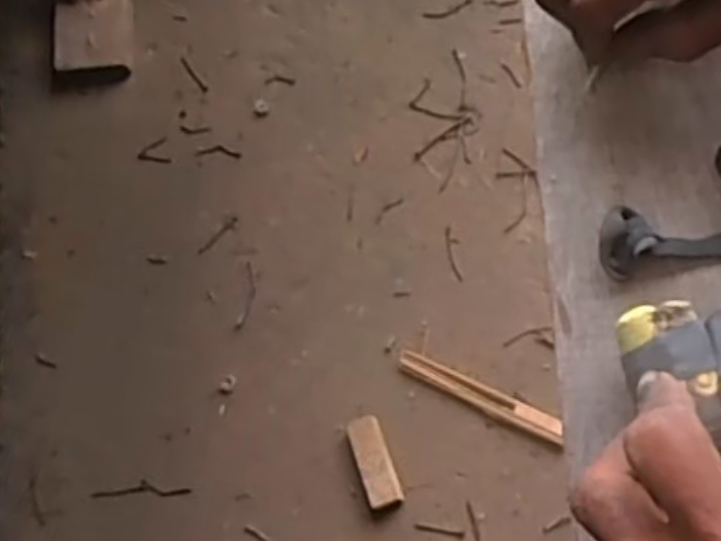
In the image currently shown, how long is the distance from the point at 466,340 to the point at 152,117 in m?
0.537

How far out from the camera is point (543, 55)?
40.4cm

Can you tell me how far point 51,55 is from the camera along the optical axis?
4.490ft

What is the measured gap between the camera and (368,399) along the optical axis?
1.182m

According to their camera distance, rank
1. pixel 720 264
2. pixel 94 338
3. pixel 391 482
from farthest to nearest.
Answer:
pixel 94 338 → pixel 391 482 → pixel 720 264

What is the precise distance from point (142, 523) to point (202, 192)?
0.435 metres

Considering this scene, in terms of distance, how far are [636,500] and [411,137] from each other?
3.321ft

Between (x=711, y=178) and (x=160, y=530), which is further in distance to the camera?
(x=160, y=530)

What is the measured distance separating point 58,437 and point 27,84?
0.495 meters

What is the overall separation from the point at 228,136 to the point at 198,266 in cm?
18.5

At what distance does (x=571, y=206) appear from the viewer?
1.263 feet

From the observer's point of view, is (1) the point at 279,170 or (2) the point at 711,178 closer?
(2) the point at 711,178

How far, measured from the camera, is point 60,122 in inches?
53.77

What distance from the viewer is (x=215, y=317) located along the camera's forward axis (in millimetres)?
1258

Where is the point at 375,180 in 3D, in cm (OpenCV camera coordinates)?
(2.0, -12.0, 127.2)

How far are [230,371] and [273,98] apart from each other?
1.252ft

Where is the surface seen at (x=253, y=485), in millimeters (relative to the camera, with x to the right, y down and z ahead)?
(-130, 264, 1186)

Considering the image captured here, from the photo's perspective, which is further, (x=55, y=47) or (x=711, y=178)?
(x=55, y=47)

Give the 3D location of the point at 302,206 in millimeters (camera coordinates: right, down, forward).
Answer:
(-76, -85, 1280)

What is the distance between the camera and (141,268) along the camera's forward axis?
129.8 centimetres

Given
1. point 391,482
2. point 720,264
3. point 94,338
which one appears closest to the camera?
point 720,264

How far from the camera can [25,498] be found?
1234 millimetres

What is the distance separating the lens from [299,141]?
1.299m
